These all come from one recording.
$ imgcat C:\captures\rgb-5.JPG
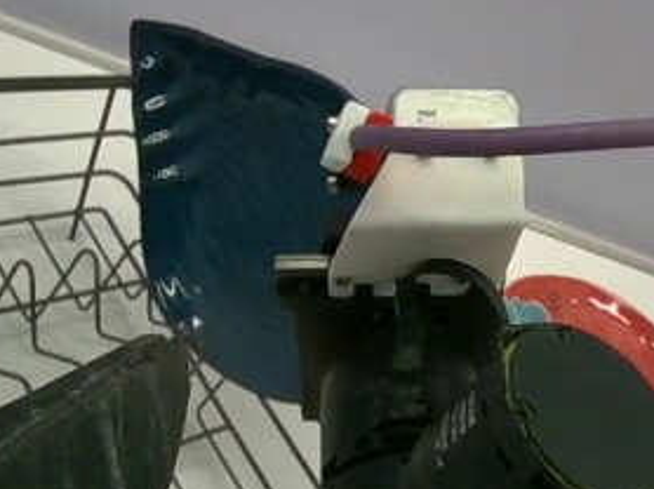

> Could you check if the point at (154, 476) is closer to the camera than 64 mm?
no
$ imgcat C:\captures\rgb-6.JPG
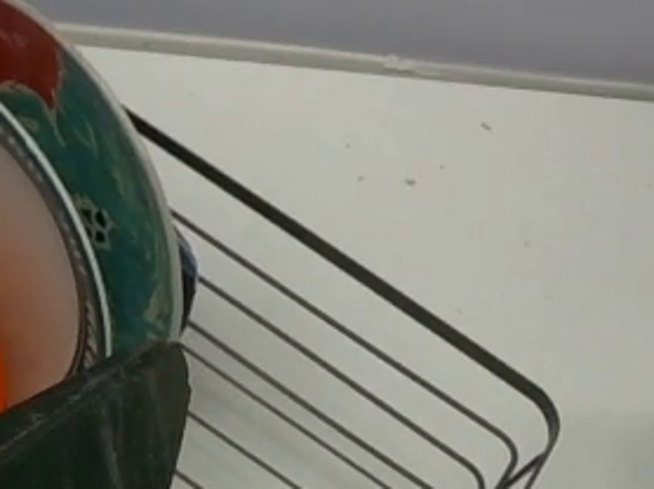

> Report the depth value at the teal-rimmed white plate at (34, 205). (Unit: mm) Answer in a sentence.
Its depth is about 374 mm.
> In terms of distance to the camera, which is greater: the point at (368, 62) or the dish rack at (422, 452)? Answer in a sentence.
My answer is the point at (368, 62).
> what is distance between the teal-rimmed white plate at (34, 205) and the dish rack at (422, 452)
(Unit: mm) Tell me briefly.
Roughly 263 mm in a straight line.
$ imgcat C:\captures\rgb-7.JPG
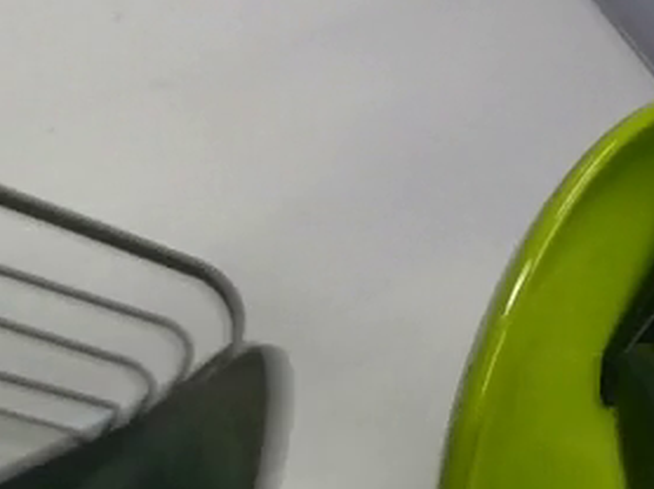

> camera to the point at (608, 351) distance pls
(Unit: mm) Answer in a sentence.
I'd say 192 mm.
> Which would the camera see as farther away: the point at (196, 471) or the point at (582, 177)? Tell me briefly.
The point at (582, 177), by depth.
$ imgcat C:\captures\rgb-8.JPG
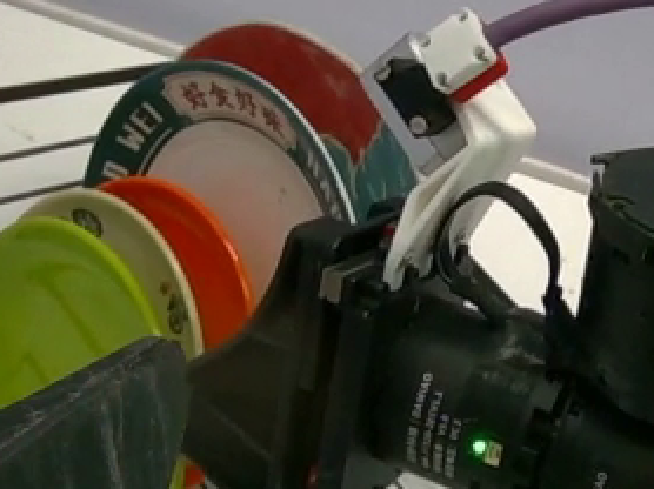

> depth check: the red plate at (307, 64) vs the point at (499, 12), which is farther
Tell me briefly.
the point at (499, 12)
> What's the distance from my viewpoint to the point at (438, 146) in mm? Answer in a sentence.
I'd estimate 271 mm.
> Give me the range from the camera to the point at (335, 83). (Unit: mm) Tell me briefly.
Maybe 400 mm.
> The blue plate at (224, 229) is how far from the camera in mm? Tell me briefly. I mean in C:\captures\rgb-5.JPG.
Looks like 464 mm.
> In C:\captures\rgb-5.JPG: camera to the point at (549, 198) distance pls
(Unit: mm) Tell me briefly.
About 848 mm.
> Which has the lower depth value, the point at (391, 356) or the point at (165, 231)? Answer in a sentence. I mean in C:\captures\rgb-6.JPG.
The point at (165, 231) sits closer.
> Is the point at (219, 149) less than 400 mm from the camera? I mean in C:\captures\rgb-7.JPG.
no
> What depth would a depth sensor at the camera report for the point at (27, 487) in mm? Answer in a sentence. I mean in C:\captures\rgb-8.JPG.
I'd estimate 103 mm.
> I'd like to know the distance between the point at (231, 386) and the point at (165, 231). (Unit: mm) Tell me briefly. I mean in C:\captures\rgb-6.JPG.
Straight line: 175 mm.
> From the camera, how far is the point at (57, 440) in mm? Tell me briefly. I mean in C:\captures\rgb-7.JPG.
Somewhere near 407 mm.
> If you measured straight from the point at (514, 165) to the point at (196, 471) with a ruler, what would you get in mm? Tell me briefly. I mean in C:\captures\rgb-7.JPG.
Approximately 562 mm.
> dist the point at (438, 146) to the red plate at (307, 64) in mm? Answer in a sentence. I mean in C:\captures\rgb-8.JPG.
I'd say 150 mm.
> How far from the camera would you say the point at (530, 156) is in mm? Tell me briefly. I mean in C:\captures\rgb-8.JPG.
809 mm, roughly.
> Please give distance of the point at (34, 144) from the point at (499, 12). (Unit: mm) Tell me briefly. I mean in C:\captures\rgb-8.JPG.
Best guess: 353 mm.
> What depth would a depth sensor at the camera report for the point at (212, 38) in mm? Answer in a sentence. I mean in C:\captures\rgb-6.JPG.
The depth is 758 mm.
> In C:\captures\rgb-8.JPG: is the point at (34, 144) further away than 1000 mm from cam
no
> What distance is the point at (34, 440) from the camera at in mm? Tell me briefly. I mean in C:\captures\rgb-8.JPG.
Looks like 105 mm.
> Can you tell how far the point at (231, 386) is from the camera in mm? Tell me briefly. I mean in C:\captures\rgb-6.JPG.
526 mm.
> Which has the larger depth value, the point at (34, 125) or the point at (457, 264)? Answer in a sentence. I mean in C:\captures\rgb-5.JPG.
The point at (34, 125) lies farther out.
